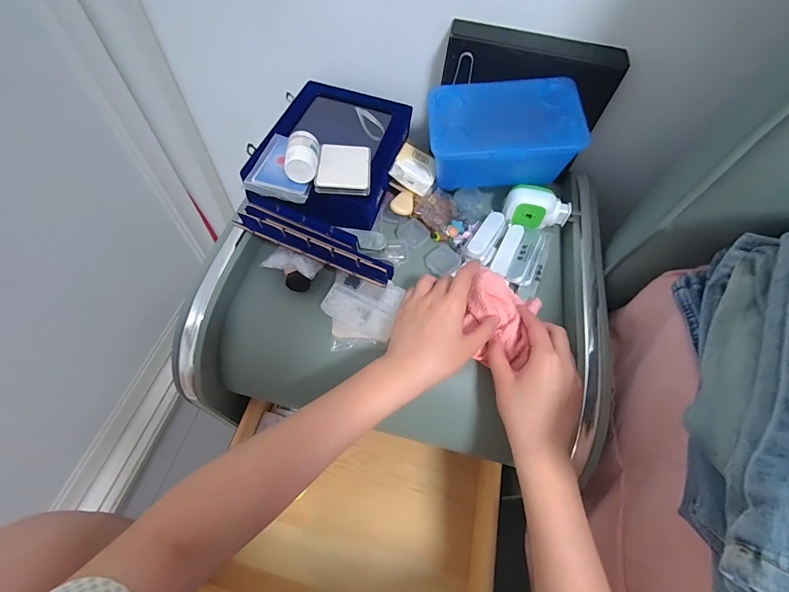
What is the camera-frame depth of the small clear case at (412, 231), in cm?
44.5
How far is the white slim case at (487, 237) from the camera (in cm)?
43.2
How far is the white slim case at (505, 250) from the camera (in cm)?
43.6
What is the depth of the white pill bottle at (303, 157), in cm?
37.3
